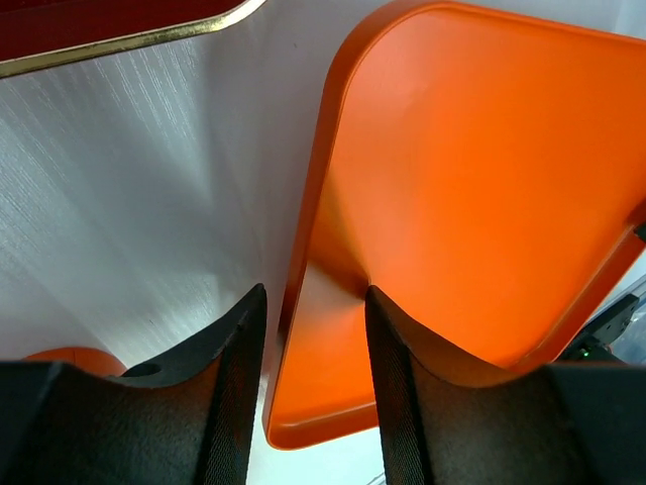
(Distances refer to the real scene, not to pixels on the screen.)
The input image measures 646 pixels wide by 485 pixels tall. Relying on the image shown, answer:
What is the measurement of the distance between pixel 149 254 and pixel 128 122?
42 millimetres

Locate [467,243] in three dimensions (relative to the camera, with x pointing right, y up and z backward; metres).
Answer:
(0.059, 0.001, -0.162)

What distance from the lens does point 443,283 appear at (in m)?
0.17

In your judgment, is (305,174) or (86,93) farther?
(305,174)

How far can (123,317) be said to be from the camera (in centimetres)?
13.3

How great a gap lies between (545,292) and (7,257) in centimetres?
23.0

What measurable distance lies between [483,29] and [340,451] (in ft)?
0.86

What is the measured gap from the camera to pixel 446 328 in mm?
195

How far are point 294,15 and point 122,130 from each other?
0.06m

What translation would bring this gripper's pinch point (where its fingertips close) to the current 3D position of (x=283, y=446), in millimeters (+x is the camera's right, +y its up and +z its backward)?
(-16, -76, -35)

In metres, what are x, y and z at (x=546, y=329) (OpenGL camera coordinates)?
(0.135, -0.052, -0.238)

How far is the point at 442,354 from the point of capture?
83mm

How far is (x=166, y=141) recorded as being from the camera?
112 millimetres

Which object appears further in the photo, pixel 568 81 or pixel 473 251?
pixel 473 251

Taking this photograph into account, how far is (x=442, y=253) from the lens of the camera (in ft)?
0.52

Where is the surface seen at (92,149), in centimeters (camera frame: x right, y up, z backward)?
(-6.1, 2.5, -10.3)

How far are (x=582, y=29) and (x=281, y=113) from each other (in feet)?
0.32

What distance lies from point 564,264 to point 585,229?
2.1 centimetres

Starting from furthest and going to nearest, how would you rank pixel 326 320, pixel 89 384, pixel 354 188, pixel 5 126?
pixel 326 320 → pixel 354 188 → pixel 5 126 → pixel 89 384

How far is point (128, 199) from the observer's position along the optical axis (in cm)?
11.4

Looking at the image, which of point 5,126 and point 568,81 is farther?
point 568,81

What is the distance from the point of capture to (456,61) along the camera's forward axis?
11.2 cm

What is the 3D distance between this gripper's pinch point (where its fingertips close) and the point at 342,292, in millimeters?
10

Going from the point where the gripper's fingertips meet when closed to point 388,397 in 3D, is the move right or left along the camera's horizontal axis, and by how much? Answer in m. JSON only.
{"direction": "right", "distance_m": 0.019}

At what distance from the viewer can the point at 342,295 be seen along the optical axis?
15.1 cm

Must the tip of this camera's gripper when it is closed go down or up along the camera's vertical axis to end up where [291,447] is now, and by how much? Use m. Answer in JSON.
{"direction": "down", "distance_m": 0.077}

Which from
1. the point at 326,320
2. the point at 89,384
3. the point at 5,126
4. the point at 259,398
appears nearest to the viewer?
the point at 89,384
